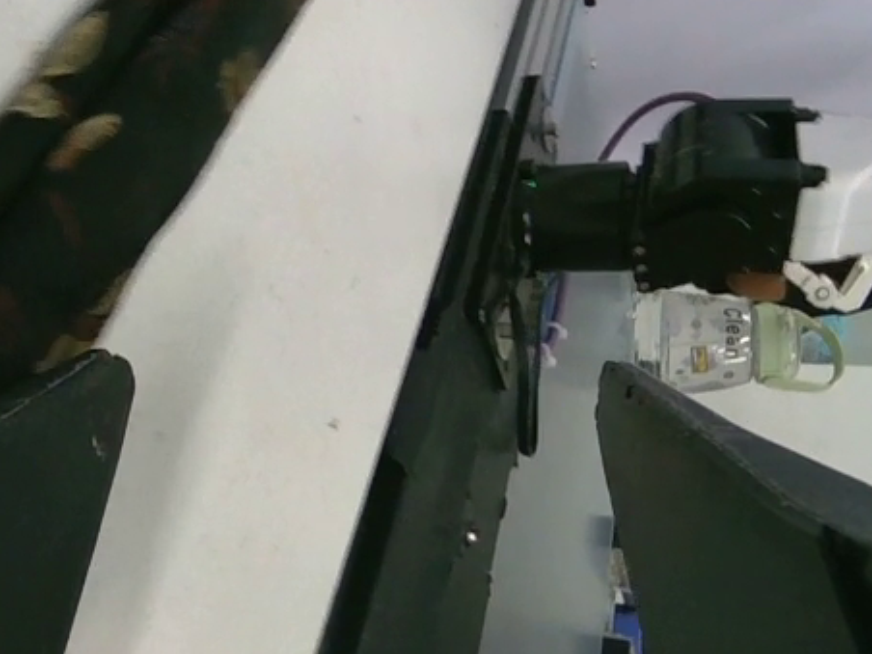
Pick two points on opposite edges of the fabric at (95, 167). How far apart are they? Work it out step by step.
Physical size ≈ 3.7 cm
Edges: (13, 100), (164, 223)
Size in pixels = √((164 − 13)² + (223 − 100)²) = 195 px
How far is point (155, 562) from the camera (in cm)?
19.5
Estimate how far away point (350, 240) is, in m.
0.292
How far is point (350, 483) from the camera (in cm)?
28.9
